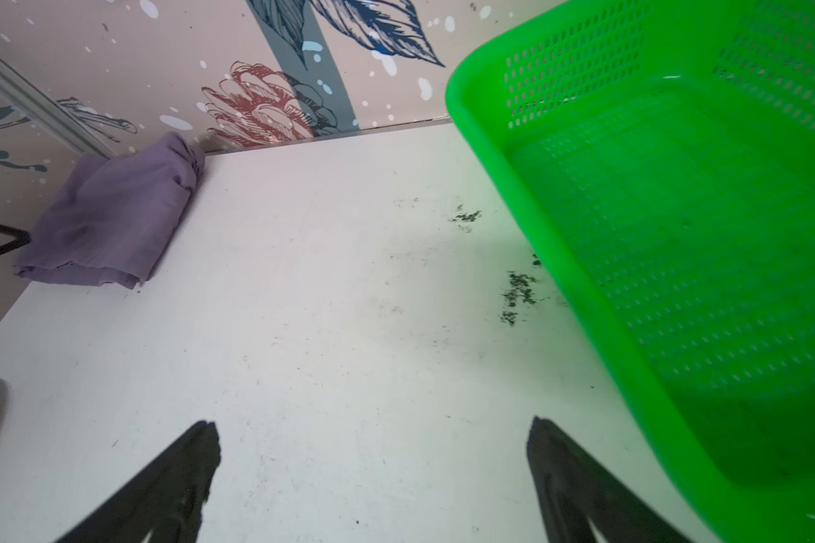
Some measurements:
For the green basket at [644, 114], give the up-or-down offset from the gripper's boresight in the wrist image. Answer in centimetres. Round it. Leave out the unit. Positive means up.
6
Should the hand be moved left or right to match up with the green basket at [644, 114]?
right
